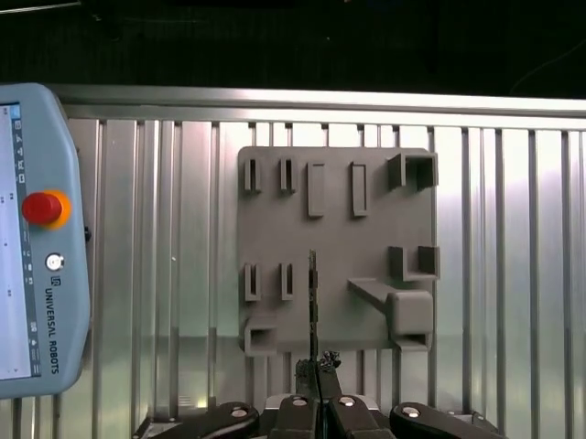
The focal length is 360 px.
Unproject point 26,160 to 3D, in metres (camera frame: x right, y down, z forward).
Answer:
(-0.248, -0.060, 0.335)

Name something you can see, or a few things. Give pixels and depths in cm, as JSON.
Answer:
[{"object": "teach pendant", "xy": [37, 237], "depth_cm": 33.3}, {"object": "tray", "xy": [366, 248], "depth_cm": 38.4}]

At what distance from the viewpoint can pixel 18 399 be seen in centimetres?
37.3

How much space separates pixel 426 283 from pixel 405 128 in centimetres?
17.2

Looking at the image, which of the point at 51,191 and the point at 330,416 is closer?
the point at 330,416

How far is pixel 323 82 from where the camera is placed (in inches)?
46.26

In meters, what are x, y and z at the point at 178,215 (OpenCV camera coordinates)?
(-0.120, -0.010, 0.383)

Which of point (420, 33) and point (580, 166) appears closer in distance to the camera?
point (580, 166)

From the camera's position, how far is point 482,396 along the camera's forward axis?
395mm

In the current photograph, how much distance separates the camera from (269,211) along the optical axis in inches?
15.03

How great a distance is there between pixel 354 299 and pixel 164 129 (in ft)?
0.888

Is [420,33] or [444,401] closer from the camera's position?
[444,401]

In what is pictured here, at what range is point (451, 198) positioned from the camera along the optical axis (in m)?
0.399

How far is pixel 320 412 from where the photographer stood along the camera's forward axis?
117 millimetres

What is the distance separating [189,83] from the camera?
1.148 m

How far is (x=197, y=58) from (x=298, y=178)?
958mm

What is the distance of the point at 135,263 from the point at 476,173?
0.382 metres

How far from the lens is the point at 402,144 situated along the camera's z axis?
39.7cm
